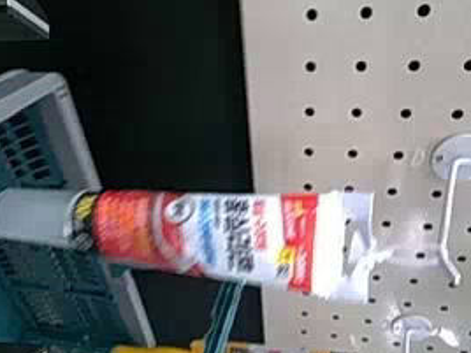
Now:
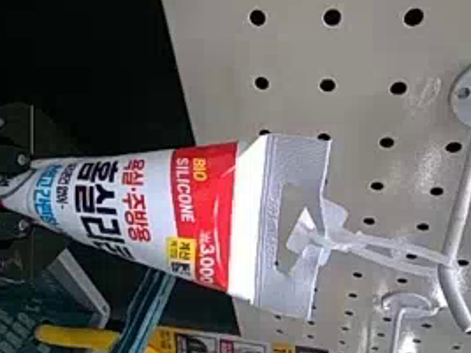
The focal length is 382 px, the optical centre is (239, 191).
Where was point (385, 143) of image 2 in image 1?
[391, 192]
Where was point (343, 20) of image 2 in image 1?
[363, 114]
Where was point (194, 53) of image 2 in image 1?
[265, 132]
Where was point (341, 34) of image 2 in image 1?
[362, 123]
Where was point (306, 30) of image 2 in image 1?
[340, 121]
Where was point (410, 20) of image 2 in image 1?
[403, 115]
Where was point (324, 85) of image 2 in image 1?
[350, 153]
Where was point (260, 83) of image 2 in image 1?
[308, 152]
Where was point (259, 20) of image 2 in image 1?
[310, 113]
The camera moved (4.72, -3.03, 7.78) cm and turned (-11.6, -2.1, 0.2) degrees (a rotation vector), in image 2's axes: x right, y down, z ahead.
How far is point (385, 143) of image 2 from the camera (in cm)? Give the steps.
Same point in image 1: (391, 192)
Lens distortion: small
Corrected for the turn = (391, 192) rotated by (11.6, 2.1, -0.2) degrees = (411, 112)
Parallax in y = 112 - 143 = -31 px
Pixels from centre = 112 - 191 = -79 px
Depth = (focal length * move down - pixels from centre * move ahead) / parallax = (382 * (-3.03) - (-79) * 7.78) / (-31) = (-1157.46 - (-614.62)) / (-31) = -542.84 / (-31) = 17.5 cm
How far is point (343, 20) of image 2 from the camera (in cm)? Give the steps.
Same point in image 1: (363, 114)
Lens distortion: small
Corrected for the turn = (363, 114) rotated by (11.6, 2.1, -0.2) degrees = (387, 27)
Parallax in x = 387 - 343 = 44 px
Pixels from centre = 387 - 239 = 148 px
Depth = (focal length * move right - pixels from centre * move ahead) / parallax = (382 * 4.72 - 148 * 7.78) / 44 = (1803.04 - 1151.44) / 44 = 651.6 / 44 = 14.8 cm
